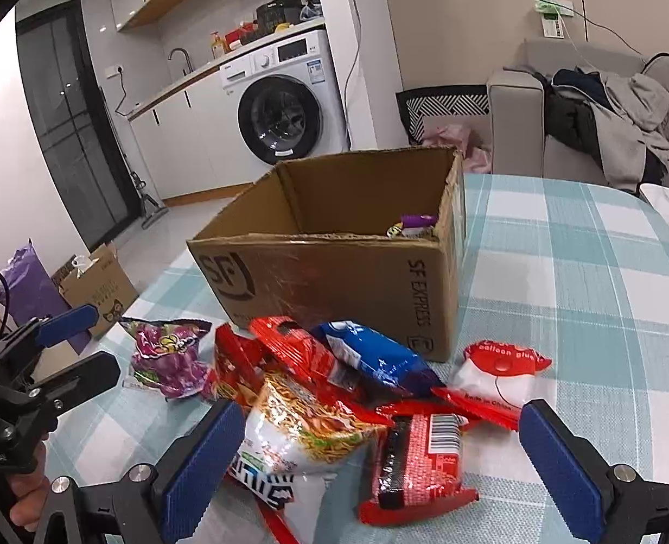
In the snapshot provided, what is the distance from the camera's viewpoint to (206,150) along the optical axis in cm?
220.7

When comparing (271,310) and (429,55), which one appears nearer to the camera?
(271,310)

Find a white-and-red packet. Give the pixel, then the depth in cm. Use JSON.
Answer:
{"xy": [502, 375], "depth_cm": 17.2}

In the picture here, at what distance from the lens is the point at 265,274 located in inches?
9.28

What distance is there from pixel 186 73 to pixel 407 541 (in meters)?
3.48

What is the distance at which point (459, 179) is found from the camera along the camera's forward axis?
0.24 metres

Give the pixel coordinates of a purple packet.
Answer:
(413,223)

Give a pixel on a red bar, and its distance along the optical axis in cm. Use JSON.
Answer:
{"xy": [421, 465], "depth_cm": 14.3}

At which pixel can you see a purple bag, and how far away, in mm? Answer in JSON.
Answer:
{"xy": [166, 356], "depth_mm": 244}

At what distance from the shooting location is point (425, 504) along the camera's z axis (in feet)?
0.42

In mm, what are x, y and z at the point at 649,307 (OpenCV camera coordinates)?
(278, 22, 196)

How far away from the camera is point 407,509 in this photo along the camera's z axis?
132mm

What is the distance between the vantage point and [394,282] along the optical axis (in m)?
0.19

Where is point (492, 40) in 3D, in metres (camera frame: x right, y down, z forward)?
(0.846, -1.403, 1.450)

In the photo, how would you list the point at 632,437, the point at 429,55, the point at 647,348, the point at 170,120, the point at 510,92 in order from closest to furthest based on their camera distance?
the point at 632,437 < the point at 647,348 < the point at 510,92 < the point at 429,55 < the point at 170,120

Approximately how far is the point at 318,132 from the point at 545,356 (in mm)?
1584

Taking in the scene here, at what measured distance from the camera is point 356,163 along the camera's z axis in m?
0.32

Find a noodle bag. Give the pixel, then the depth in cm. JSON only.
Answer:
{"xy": [307, 435], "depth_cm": 14.8}

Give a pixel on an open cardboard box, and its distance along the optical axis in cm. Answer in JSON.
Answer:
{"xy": [345, 283], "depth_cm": 20.7}

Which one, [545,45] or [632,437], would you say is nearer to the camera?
[632,437]

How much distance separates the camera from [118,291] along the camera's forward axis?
1.39 m

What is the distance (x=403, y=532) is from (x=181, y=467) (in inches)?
5.41

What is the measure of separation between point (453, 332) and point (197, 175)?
8.593 feet
